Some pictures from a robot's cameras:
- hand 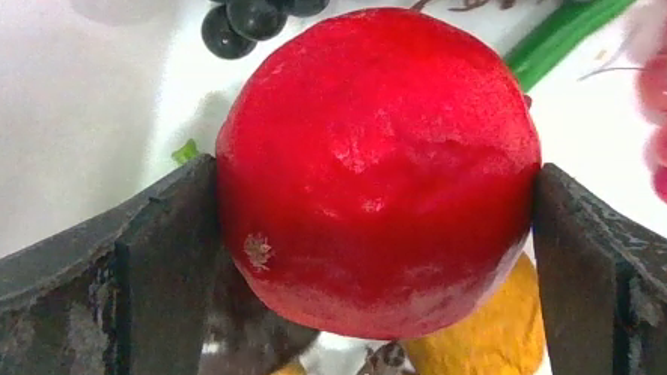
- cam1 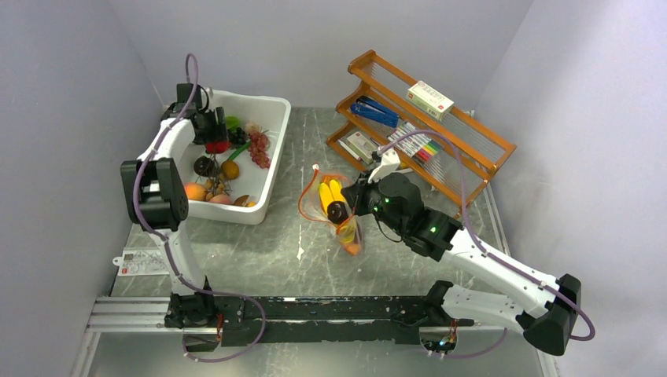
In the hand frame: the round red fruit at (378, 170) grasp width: 6.4 cm
